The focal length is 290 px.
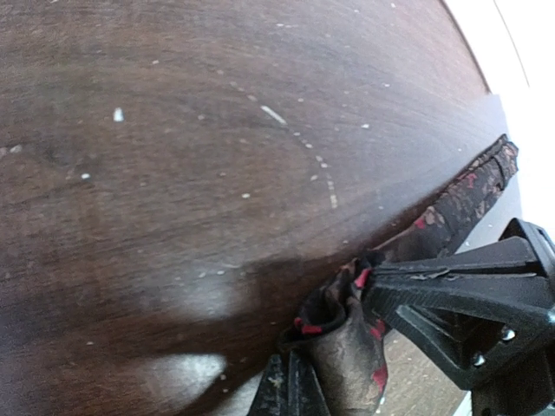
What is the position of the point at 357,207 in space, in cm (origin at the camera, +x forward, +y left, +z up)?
(14.0, -3.5, 0.4)

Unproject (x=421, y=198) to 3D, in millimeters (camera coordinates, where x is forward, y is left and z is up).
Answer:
(183, -91, 12)

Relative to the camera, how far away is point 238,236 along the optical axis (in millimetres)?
100

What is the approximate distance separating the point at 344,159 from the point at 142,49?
0.10 meters

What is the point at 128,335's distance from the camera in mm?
74

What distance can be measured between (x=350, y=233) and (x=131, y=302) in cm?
9.8

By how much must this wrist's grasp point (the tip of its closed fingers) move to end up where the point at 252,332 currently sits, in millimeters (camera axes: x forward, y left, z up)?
(6, 13, 10)

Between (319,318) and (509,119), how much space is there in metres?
0.72

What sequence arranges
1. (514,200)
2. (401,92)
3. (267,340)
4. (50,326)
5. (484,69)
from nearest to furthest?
(50,326) → (267,340) → (401,92) → (484,69) → (514,200)

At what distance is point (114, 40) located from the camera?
75 mm

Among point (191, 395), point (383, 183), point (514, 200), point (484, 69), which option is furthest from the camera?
point (514, 200)

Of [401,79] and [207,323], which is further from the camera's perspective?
[401,79]

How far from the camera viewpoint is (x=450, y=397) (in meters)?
0.21

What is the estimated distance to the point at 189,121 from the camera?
9.2cm

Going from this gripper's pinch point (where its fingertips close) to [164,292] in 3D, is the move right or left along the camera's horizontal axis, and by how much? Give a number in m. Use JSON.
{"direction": "left", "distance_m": 0.038}

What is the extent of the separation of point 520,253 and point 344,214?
0.09 metres

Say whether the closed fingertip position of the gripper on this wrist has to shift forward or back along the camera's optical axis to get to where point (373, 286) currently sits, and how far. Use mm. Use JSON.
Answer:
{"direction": "forward", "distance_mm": 18}

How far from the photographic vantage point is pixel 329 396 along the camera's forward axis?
0.262ft

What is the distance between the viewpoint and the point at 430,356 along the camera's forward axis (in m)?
0.11

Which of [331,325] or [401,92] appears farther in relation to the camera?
[401,92]

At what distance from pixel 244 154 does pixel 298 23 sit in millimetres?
83

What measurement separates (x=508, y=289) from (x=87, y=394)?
15.1 cm

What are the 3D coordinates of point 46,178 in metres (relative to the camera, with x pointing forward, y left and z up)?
(0.063, 0.068, 0.011)

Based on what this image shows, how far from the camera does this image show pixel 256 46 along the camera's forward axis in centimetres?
11.0

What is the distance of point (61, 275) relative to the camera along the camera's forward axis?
0.06 m

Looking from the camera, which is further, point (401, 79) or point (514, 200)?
point (514, 200)

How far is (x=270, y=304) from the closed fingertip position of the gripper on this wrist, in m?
0.02
